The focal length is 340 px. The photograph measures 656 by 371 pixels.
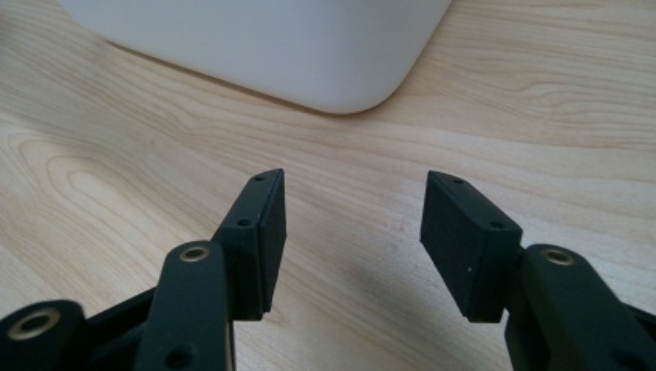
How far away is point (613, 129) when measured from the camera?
0.152 m

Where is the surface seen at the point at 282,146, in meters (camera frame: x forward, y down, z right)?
(0.174, -0.020, -0.023)

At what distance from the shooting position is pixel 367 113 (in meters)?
0.176

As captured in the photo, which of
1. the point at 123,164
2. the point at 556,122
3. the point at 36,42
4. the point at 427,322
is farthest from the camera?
the point at 36,42

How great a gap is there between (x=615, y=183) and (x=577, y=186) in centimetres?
1.4

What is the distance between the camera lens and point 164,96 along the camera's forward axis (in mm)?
206

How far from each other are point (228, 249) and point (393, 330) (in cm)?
8.0

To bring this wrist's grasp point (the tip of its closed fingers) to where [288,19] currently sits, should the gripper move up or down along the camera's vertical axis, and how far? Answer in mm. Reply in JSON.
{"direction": "up", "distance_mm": 69}

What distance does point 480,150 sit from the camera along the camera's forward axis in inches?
6.14

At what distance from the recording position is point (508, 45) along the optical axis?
0.607 ft

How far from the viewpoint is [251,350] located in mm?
129

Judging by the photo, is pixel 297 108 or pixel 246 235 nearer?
pixel 246 235

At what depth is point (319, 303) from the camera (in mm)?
134

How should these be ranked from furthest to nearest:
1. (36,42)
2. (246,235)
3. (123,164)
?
(36,42) > (123,164) > (246,235)

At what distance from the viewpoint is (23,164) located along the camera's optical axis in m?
0.197

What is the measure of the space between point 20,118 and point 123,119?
0.257 ft

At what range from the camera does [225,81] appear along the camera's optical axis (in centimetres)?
20.5

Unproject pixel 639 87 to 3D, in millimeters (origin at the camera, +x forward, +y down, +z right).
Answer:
(160, -47, 149)

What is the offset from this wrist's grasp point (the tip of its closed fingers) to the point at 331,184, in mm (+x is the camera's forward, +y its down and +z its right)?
(47, -7, -7)

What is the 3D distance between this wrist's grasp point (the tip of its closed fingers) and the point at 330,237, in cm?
3.8

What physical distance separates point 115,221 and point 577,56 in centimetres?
25.2

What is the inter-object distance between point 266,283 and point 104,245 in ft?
0.412

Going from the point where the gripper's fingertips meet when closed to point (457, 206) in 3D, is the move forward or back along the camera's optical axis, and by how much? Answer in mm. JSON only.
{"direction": "back", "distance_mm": 28}

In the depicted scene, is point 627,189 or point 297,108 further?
point 297,108

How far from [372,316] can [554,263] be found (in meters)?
0.077

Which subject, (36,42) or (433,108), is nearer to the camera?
(433,108)

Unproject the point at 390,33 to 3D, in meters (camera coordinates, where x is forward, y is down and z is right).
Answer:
(0.131, -0.060, 0.025)
